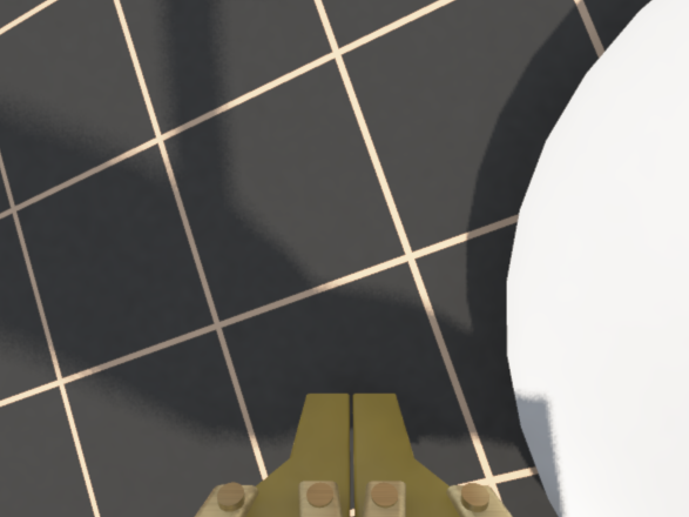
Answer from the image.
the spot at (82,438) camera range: 144 millimetres
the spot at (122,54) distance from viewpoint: 142 millimetres
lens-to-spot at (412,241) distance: 121 millimetres
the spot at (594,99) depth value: 96 millimetres
